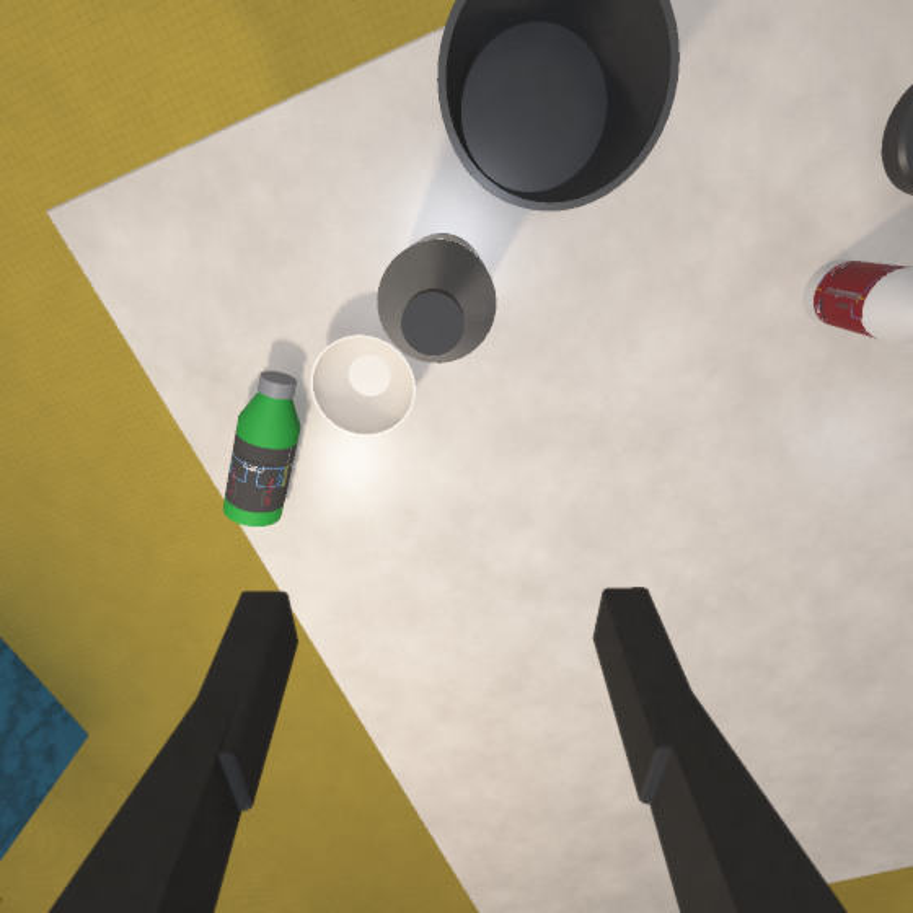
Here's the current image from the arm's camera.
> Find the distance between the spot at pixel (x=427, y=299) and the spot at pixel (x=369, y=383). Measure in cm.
24.0
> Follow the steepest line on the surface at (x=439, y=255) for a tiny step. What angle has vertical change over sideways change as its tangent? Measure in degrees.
63
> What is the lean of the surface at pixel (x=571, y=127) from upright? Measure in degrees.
90
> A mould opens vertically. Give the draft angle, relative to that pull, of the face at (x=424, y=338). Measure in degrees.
90
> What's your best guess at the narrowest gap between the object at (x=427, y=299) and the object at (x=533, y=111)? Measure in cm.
3.4
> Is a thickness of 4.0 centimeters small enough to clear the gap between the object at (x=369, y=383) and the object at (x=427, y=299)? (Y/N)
N.
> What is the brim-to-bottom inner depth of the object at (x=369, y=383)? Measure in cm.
3.7
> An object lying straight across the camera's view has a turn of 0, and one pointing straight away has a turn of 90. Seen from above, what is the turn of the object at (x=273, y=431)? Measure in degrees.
72
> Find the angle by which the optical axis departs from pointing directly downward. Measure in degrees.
24
